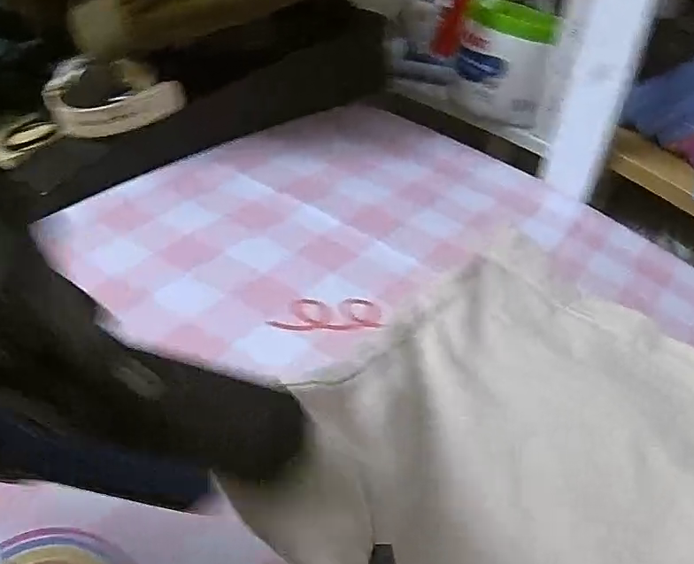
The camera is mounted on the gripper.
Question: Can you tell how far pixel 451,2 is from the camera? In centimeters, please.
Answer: 49.2

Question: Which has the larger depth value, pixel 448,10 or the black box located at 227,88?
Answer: pixel 448,10

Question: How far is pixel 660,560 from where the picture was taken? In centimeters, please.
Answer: 22.5

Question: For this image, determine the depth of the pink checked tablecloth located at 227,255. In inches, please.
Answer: 13.4

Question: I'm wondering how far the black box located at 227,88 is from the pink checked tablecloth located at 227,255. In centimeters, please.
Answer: 14.8

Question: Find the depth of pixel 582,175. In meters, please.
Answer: 0.461

